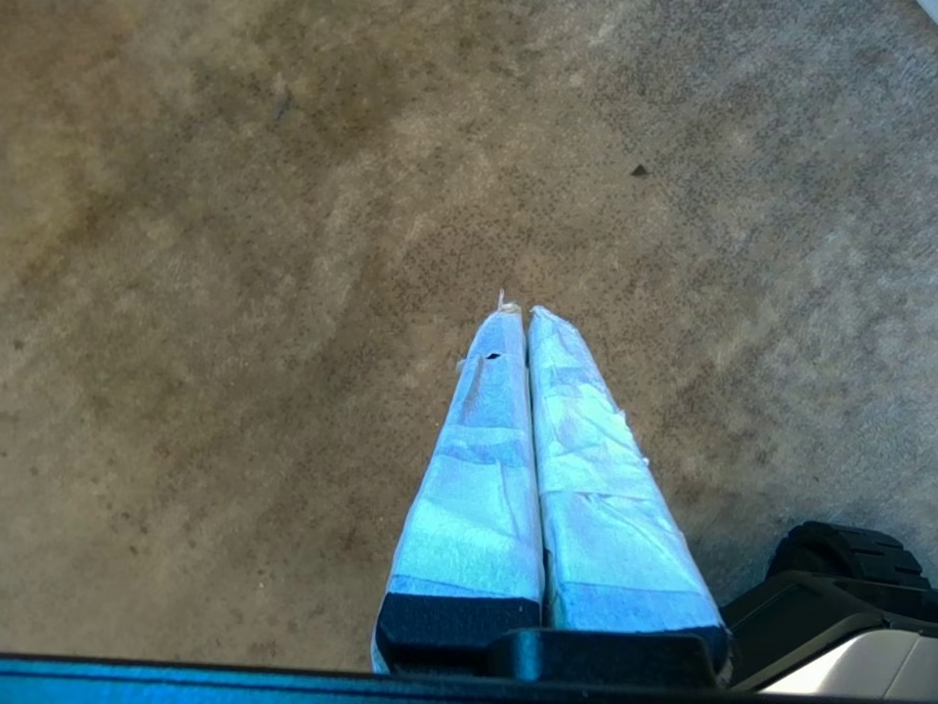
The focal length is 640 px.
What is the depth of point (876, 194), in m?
0.571
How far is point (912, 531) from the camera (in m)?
0.590
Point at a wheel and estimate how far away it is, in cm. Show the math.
Pixel: (826, 549)
Edge pixels: (777, 547), (914, 558)
Span in pixels = sqrt((914 - 777)^2 + (558 - 547)^2) = 137 px
True span ≈ 10.9 cm
Depth = focal length * true span / span in pixels = 640 * 10.9 / 137 = 50.9 cm
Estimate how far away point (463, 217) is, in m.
0.565
